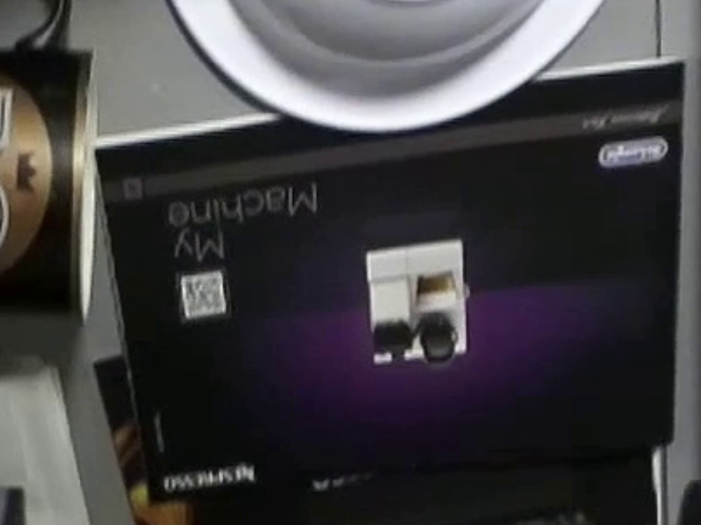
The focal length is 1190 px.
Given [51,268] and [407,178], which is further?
[407,178]

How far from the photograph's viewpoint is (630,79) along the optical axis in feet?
1.494

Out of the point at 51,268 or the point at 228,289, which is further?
the point at 228,289

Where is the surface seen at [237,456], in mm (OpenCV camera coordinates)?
(-45, 78, 477)

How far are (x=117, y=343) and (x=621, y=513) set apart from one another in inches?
8.63

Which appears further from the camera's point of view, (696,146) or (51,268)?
(696,146)

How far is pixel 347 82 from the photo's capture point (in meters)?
0.436

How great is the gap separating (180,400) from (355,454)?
7.5 cm

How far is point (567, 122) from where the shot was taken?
1.500ft

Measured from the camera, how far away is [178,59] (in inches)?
16.97

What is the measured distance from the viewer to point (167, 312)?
45.4 centimetres

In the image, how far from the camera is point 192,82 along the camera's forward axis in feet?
1.424

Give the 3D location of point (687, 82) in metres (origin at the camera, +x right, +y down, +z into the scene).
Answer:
(0.115, -0.062, 0.460)

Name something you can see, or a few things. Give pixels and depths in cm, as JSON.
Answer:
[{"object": "NESPRESSO booklet", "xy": [397, 294], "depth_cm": 46.8}]

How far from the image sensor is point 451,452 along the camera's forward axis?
0.491 meters

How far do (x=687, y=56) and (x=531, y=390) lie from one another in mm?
133

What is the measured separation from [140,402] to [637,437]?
19.8 cm

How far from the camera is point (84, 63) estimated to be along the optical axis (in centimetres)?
36.9
